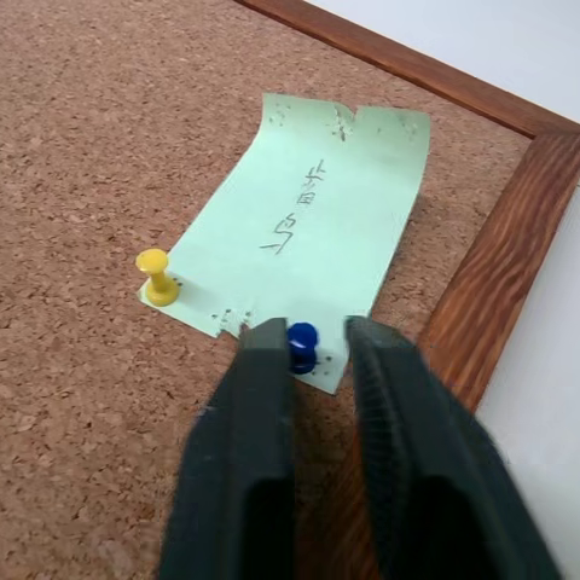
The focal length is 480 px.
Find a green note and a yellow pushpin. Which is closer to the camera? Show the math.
Green note: at (305, 230), depth ~ 12.5 cm
Yellow pushpin: at (156, 274), depth ~ 10.2 cm
Depths: 10.2 < 12.5
Closer: yellow pushpin
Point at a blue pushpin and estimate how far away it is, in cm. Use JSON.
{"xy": [302, 343], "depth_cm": 9.8}
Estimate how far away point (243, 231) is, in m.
0.12
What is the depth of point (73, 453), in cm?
8.9
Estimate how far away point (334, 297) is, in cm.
11.4
